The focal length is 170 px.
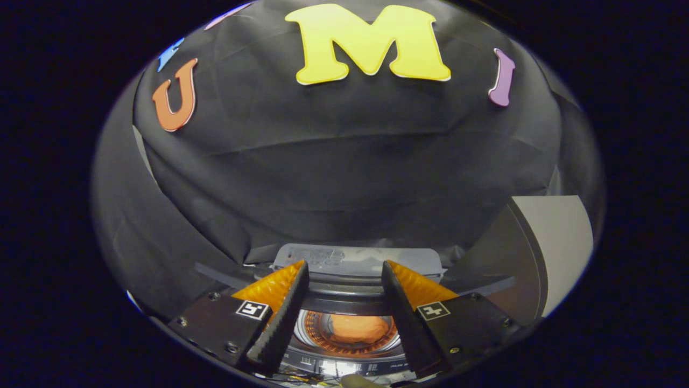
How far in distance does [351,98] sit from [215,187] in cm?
53.5

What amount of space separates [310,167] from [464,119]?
41.6cm

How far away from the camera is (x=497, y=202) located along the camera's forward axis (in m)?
0.524

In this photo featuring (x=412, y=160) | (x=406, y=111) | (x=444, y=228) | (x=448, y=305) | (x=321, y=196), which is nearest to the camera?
(x=448, y=305)

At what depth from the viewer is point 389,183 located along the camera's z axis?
18.13 inches

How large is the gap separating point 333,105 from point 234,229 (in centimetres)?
69.9

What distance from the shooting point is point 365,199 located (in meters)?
0.504

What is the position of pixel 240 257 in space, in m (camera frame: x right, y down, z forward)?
(-0.635, 0.412, 0.805)

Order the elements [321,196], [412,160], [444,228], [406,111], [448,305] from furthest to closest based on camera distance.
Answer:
[444,228], [321,196], [412,160], [406,111], [448,305]

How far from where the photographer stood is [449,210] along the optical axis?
1.800 feet

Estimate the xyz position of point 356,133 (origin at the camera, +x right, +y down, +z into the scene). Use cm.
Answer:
(1.5, -15.6, 35.4)

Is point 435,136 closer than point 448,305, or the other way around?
point 448,305

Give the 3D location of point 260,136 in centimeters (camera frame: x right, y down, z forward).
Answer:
(-20.8, -16.2, 34.5)

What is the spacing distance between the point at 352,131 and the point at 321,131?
68 millimetres

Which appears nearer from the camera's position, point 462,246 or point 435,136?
point 435,136

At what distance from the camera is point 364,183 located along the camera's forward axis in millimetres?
461

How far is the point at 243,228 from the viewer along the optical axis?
62.7cm

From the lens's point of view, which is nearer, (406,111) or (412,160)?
(406,111)

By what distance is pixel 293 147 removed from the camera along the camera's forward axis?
14.88 inches

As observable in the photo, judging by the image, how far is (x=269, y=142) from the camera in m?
0.362

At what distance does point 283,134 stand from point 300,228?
1.281 feet

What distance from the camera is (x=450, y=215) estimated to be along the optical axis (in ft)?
1.866

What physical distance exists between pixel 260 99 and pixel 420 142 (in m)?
0.380
